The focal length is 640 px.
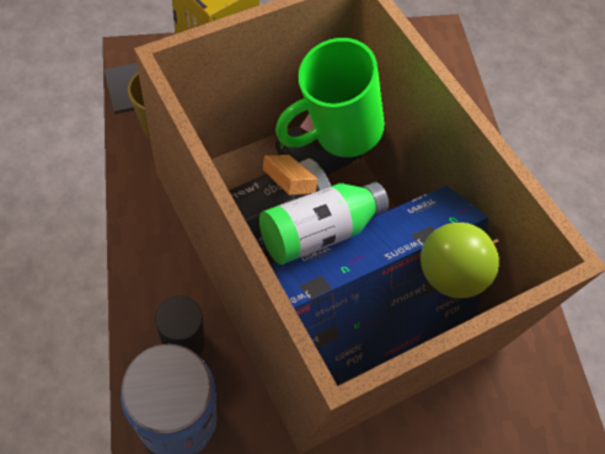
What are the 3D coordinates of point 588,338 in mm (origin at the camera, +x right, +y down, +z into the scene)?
(752, 297, 1763)

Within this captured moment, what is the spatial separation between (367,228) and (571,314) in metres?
1.362

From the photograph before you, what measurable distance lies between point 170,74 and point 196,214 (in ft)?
0.472

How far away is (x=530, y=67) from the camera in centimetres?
219.8

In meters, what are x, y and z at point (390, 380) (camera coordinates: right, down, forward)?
(0.065, 0.116, 0.486)

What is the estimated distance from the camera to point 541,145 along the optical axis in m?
2.050

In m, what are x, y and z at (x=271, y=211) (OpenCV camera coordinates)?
(-0.028, -0.014, 0.569)

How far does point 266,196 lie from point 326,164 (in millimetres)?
107

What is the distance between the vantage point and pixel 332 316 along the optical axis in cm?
58.7

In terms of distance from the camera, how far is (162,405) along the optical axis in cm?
52.9

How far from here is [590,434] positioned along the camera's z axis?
2.310 ft

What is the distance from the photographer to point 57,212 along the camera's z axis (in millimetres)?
1765

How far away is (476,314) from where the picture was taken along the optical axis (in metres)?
0.705

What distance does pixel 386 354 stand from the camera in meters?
0.665

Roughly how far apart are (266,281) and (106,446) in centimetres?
118.2

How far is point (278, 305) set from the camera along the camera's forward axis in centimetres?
49.8
